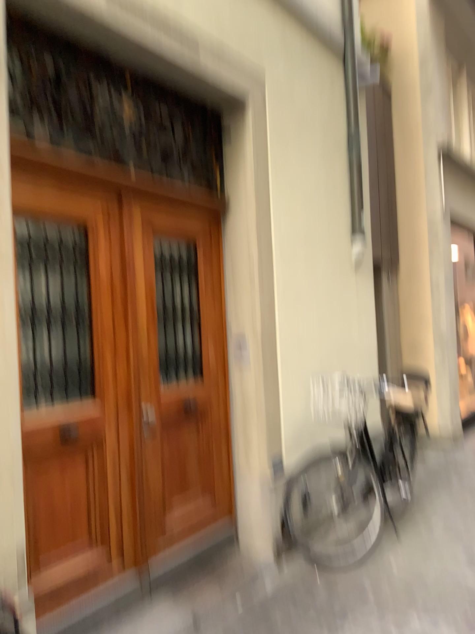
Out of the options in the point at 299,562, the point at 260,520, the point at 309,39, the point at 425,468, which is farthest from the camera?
the point at 425,468

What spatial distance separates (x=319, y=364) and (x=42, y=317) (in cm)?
218

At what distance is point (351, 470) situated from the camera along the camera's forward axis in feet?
12.5

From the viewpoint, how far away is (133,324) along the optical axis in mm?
2762

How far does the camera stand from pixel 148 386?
9.22ft

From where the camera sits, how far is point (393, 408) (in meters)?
4.08

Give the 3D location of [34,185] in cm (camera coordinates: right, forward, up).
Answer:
(-89, 231, 56)

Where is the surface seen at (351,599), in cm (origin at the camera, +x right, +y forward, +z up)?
(58, 272, -146)

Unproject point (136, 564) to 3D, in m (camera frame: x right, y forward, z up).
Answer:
(-0.53, 2.73, -1.29)

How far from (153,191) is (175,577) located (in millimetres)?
2100

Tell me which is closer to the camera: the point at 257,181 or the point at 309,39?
the point at 257,181

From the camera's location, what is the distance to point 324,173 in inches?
161

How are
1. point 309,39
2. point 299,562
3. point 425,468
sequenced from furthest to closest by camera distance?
point 425,468 → point 309,39 → point 299,562

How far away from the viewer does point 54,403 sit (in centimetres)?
242

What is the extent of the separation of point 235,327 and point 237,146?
3.69 feet

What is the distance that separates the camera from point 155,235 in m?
2.95

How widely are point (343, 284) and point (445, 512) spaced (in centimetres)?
189

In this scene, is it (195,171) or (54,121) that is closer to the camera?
(54,121)

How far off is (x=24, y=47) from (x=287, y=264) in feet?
6.33

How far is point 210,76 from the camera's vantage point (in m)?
3.00

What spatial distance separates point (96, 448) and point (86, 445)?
6cm

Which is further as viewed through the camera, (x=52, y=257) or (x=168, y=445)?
(x=168, y=445)

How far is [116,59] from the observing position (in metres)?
2.85
